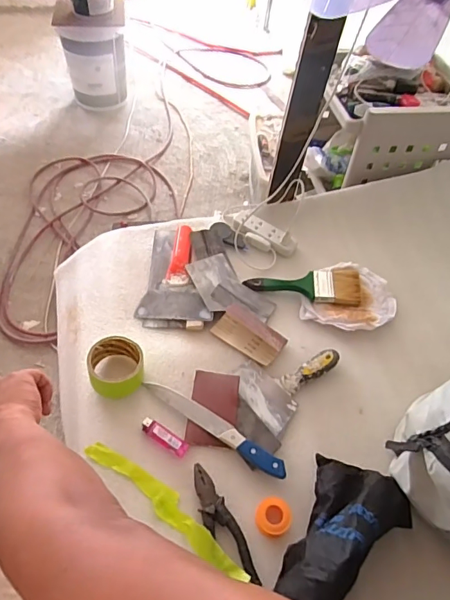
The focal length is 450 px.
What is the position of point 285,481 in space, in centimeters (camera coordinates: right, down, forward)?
(9.0, 26.9, 66.9)

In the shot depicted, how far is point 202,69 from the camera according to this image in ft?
8.392

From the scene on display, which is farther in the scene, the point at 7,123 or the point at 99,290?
the point at 7,123

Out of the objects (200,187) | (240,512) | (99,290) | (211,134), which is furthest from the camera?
(211,134)

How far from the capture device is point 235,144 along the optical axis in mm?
2109

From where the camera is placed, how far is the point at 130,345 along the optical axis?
74.8 cm

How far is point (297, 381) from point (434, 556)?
0.307m

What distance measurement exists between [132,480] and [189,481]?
82 millimetres

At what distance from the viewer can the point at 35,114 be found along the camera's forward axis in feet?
7.284

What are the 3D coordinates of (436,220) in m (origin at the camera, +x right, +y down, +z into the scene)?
(0.475, -0.180, 1.014)

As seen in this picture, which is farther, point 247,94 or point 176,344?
point 247,94

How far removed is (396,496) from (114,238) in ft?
2.320

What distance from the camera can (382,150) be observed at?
1036 millimetres

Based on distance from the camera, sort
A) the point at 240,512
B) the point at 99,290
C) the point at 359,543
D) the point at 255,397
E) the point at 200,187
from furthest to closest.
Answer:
the point at 200,187, the point at 99,290, the point at 255,397, the point at 240,512, the point at 359,543

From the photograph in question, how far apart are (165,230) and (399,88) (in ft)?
2.108

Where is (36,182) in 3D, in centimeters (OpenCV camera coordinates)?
(-78.1, -48.8, 186.9)

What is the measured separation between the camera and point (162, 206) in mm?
1793

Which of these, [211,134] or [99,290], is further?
[211,134]

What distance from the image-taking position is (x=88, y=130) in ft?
7.068

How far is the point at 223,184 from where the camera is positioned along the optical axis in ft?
6.337

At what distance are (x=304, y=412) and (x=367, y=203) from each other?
1.758 ft

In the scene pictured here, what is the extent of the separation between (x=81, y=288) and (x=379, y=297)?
0.589m

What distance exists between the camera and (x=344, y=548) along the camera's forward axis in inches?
20.53
